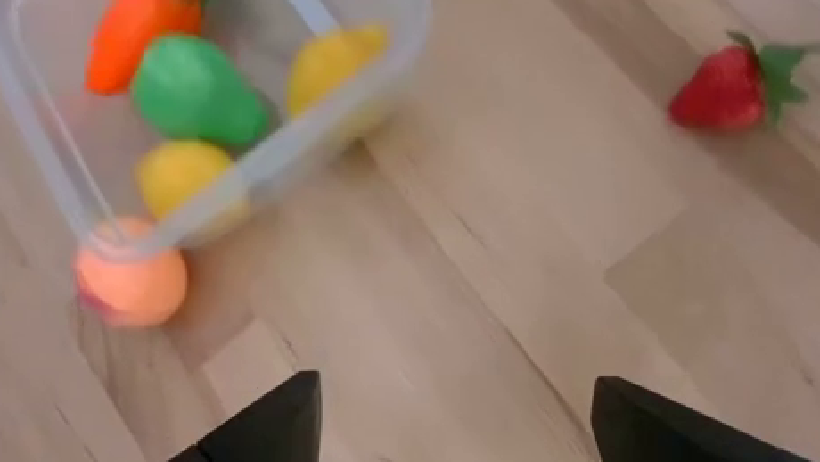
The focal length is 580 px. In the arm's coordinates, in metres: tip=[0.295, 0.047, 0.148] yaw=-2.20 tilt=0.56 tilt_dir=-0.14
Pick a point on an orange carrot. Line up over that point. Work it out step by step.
Orange carrot: at (154, 11)
Spot straight below the gripper: (520, 386)
Gap right in the image ≈ -0.161 m
Gap up in the image ≈ 0.176 m
Image right, in the arm's axes = (cos(yaw), sin(yaw)) = (cos(-2.20), sin(-2.20)) = (-0.589, -0.808)
Image up, in the arm's axes = (-sin(yaw), cos(yaw)) = (0.808, -0.589)
Move = gap right × image right + gap up × image up = -0.161 × (-0.589, -0.808) + 0.176 × (0.808, -0.589) = (0.237, 0.026) m
New position = tip + move = (0.295, 0.047) + (0.237, 0.026) = (0.532, 0.073) m
Length of the move = √(0.237² + 0.026²) = 0.238 m
Already lined up (within 0.02 m)? 0.238 ≥ 0.02, so no
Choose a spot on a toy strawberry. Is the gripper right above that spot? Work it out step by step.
Toy strawberry: at (740, 90)
Spot straight below the gripper: (520, 386)
Gap right in the image ≈ 0.089 m
Gap up in the image ≈ 0.114 m
Image right, in the arm's axes = (cos(yaw), sin(yaw)) = (cos(-2.20), sin(-2.20)) = (-0.589, -0.808)
Image up, in the arm's axes = (-sin(yaw), cos(yaw)) = (0.808, -0.589)
Move = gap right × image right + gap up × image up = 0.089 × (-0.589, -0.808) + 0.114 × (0.808, -0.589) = (0.040, -0.139) m
New position = tip + move = (0.295, 0.047) + (0.040, -0.139) = (0.335, -0.092) m
Length of the move = √(0.040² + (-0.139)²) = 0.145 m
Lined up (within 0.02 m)? 0.145 ≥ 0.02, so no
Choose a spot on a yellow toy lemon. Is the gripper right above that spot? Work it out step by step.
Yellow toy lemon: at (343, 49)
Spot straight below the gripper: (520, 386)
Gap right in the image ≈ -0.065 m
Gap up in the image ≈ 0.141 m
Image right, in the arm's axes = (cos(yaw), sin(yaw)) = (cos(-2.20), sin(-2.20)) = (-0.589, -0.808)
Image up, in the arm's axes = (-sin(yaw), cos(yaw)) = (0.808, -0.589)
Move = gap right × image right + gap up × image up = -0.065 × (-0.589, -0.808) + 0.141 × (0.808, -0.589) = (0.152, -0.031) m
New position = tip + move = (0.295, 0.047) + (0.152, -0.031) = (0.447, 0.016) m
Length of the move = √(0.152² + (-0.031)²) = 0.155 m
Lined up (within 0.02 m)? 0.155 ≥ 0.02, so no
